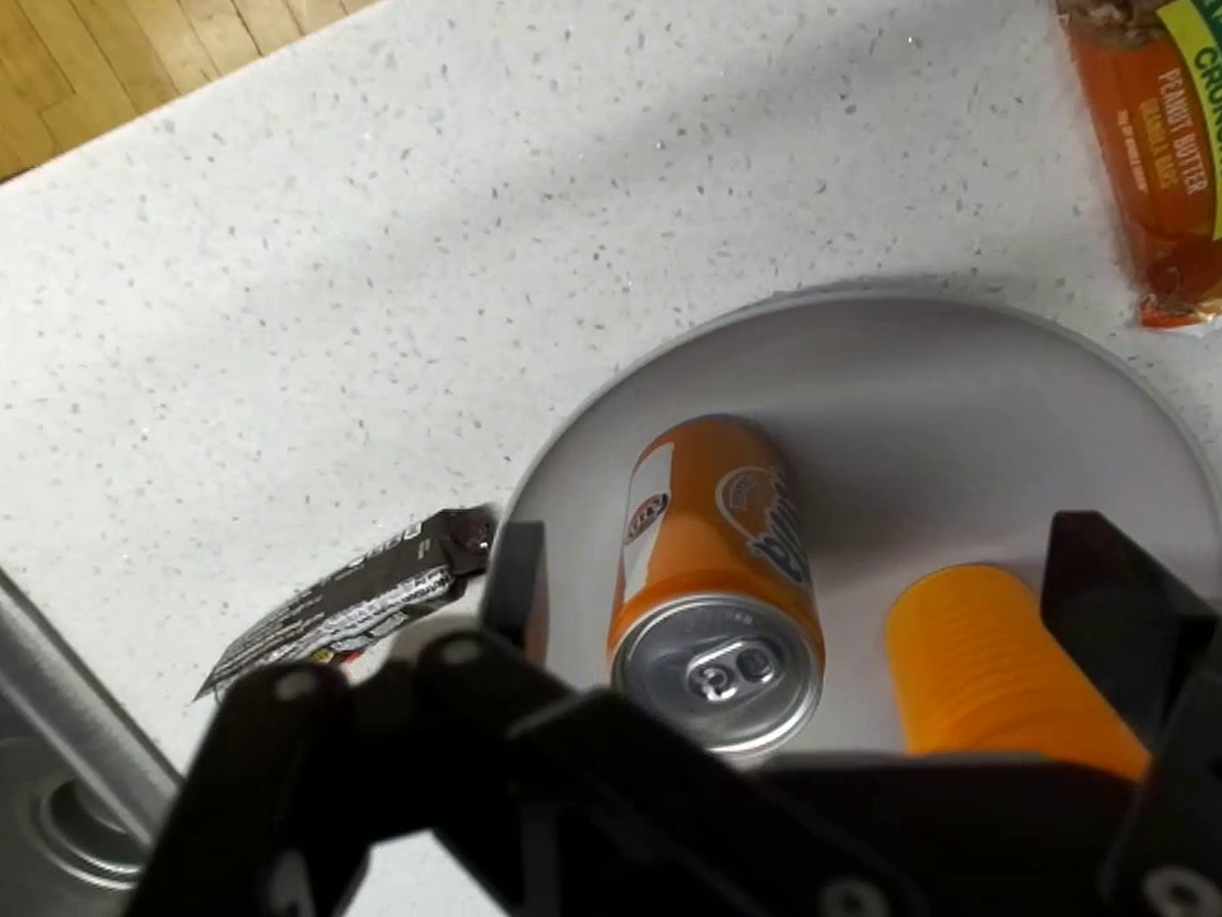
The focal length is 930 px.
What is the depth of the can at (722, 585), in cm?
24.7
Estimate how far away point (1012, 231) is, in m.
0.285
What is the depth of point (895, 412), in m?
0.312
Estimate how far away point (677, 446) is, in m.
0.301
